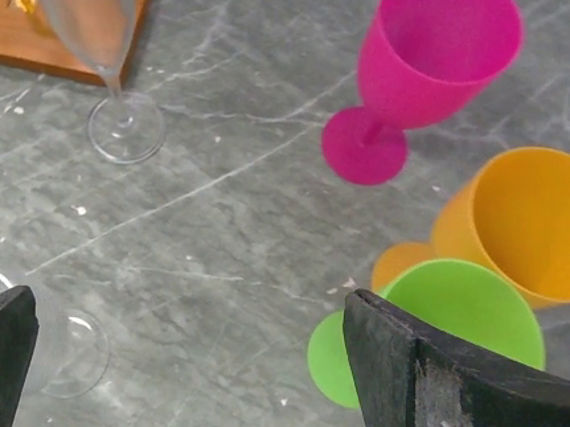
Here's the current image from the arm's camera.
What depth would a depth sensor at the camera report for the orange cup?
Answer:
30.5 cm
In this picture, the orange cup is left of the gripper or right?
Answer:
Right
